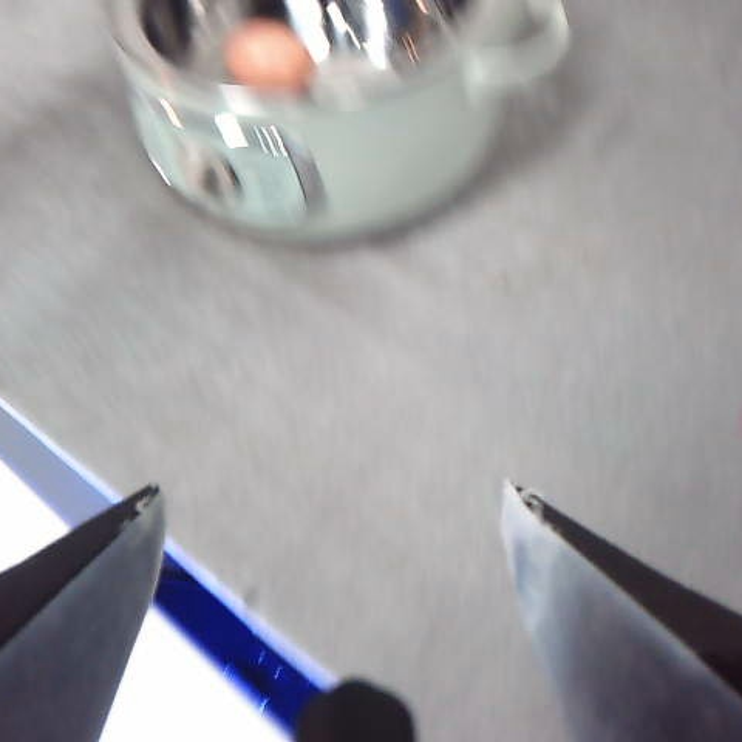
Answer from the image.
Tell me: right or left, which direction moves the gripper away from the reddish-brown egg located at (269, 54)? Right
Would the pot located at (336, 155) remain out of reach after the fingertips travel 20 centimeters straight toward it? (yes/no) Yes
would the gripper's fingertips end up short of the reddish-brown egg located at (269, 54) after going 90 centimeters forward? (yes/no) No
